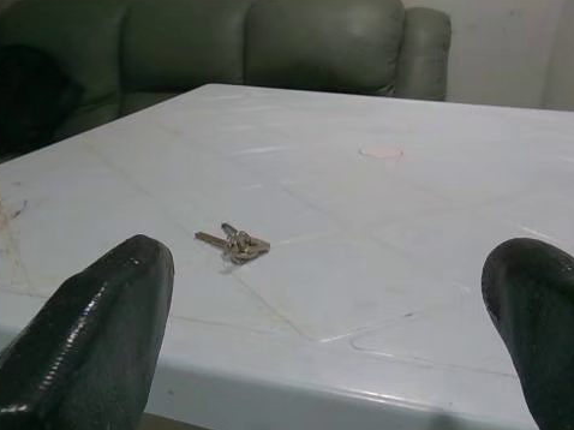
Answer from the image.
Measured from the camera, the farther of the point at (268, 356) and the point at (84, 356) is the point at (268, 356).
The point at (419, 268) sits 319 millimeters from the camera.
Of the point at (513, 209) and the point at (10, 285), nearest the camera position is the point at (10, 285).
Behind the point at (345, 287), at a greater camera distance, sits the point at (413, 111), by 533 millimeters.
